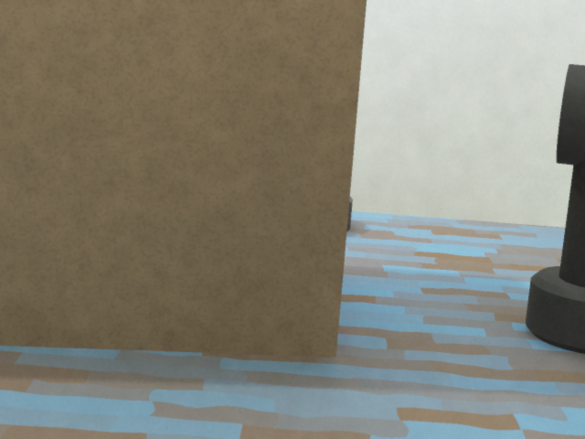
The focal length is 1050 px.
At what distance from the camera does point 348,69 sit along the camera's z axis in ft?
1.72

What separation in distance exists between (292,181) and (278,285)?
0.06m

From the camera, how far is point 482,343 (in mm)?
596

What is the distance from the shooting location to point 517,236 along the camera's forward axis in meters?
0.89

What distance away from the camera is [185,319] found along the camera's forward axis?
1.779 feet

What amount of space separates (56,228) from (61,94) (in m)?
0.07

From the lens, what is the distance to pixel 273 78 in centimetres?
52.0

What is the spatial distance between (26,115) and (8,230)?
5.8 cm

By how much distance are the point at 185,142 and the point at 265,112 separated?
0.04 m

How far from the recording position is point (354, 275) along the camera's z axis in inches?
28.47

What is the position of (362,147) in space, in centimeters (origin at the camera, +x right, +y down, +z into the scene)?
(8.6, -8.9, 129.3)

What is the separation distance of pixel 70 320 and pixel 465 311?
0.830 ft

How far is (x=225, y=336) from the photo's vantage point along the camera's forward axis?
546 millimetres

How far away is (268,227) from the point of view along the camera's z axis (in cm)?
53.6

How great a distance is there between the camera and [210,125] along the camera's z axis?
52.2cm

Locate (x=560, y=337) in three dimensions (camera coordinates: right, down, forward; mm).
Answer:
(152, 67, 593)

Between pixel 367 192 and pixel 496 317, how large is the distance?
664mm

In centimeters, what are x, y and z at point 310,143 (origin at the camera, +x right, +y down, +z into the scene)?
(0.9, -3.9, 52.9)
